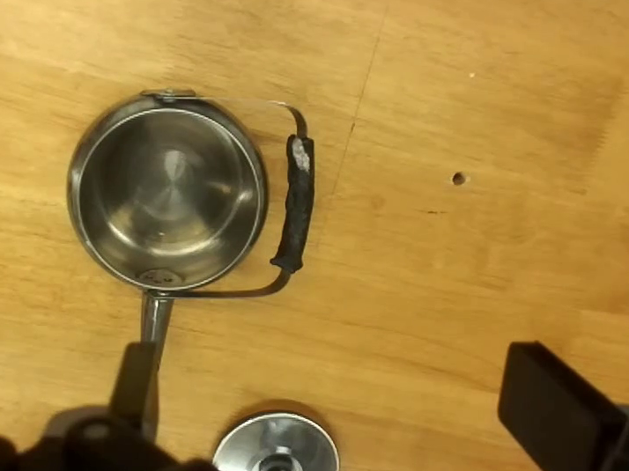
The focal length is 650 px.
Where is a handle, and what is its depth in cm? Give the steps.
Pixel: (300, 146)
Edge pixels: (286, 273), (305, 137)
Size in pixels = √((305 − 286)² + (273 − 137)²) = 137 px
True size ≈ 7.8 cm
Distance from the camera = focal length × true size / size in pixels = 650 × 7.8 / 137 = 37.0 cm
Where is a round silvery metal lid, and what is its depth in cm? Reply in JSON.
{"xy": [277, 452], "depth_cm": 47.2}
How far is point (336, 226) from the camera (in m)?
0.428
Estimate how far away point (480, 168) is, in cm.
42.0
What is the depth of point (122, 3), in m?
0.374
